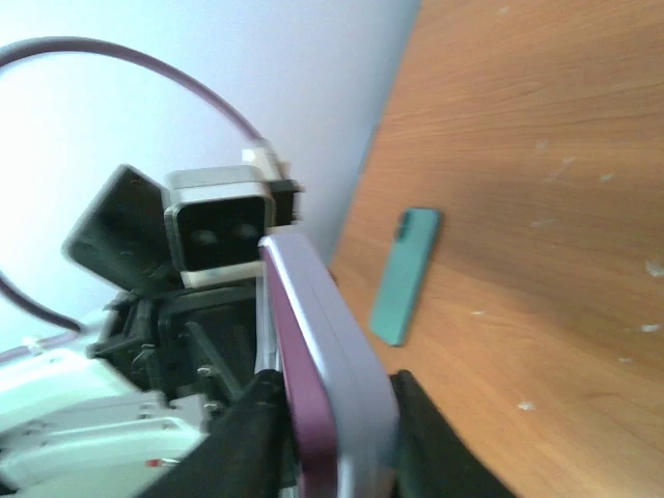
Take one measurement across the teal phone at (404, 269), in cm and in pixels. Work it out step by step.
Physical size ~ 14.7 cm
Edge pixels: (383, 340), (424, 208)
Apparent size = sqrt((424 - 383)**2 + (340 - 208)**2) = 138 px
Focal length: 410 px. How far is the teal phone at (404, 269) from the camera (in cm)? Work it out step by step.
Depth = focal length * physical size / apparent size = 410 * 14.7 / 138 = 43.7 cm
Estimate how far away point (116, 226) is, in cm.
24.5
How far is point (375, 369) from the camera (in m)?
0.074
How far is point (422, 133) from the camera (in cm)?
48.9
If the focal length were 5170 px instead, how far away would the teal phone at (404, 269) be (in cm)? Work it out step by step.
Depth = focal length * physical size / apparent size = 5170 * 14.7 / 138 = 550.7 cm
